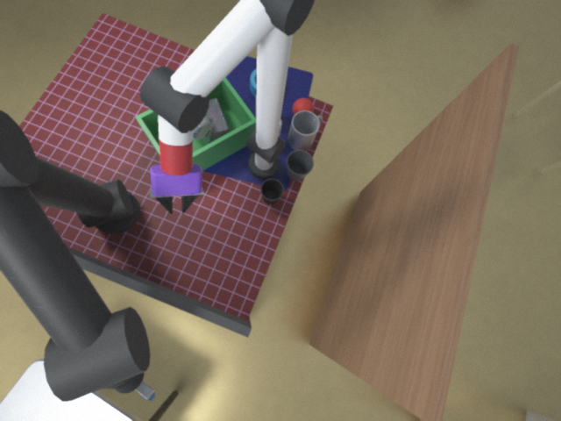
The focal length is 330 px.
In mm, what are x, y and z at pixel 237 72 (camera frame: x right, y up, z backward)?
(-154, 500, -1177)

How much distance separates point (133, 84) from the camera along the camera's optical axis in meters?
1.12

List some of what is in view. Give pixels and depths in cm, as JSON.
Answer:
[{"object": "cup", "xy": [299, 165], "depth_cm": 109.2}, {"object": "mug", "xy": [303, 126], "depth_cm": 111.9}]

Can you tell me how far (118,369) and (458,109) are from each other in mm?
992

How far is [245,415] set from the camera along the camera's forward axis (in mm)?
1421

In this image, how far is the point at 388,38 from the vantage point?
2077 mm

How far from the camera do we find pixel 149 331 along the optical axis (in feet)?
4.84

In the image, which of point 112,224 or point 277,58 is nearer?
point 277,58

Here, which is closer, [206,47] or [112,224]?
[206,47]

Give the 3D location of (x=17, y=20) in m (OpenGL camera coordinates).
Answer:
(-1.496, 1.078, -1.847)

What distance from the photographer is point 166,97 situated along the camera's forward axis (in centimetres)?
52.0

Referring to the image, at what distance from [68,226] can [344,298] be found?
96.4 centimetres

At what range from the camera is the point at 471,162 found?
28.14 inches

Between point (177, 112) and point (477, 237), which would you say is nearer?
point (177, 112)

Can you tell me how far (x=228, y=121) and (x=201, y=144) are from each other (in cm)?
12.5

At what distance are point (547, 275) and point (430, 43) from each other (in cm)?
154.1

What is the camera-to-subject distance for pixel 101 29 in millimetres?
1170

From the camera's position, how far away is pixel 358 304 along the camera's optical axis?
3.508 ft
